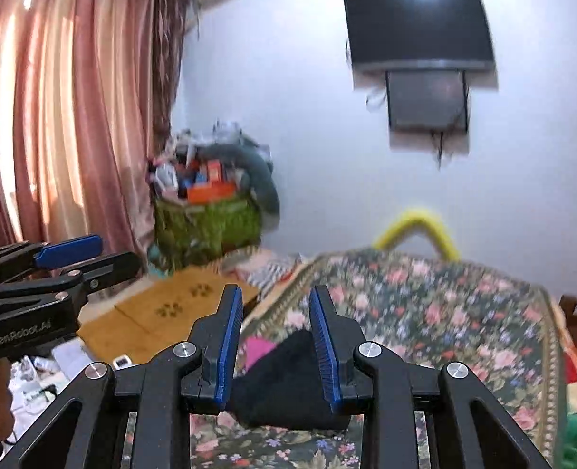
The additional distance from the camera to the floral bedspread seen at <423, 298>, beyond the spot at pixel <220, 365>, is 0.617 metres.
Comparing the spot at pixel <502, 81> with the spot at pixel <60, 100>, the object at greater depth is the spot at pixel <60, 100>.
From the viewpoint of this photo, the spot at pixel <399, 264> is 0.803 metres away.
